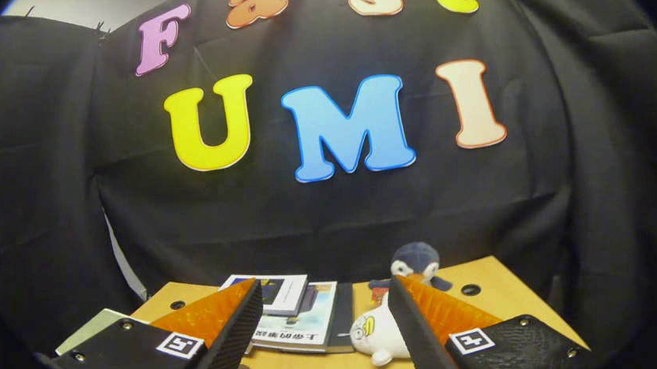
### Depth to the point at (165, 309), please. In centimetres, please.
62.2

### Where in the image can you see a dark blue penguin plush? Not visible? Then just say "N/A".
(414, 264)

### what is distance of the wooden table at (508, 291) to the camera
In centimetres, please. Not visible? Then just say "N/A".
48.6

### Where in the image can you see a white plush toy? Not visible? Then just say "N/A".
(378, 338)

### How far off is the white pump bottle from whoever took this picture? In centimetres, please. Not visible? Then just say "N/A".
N/A

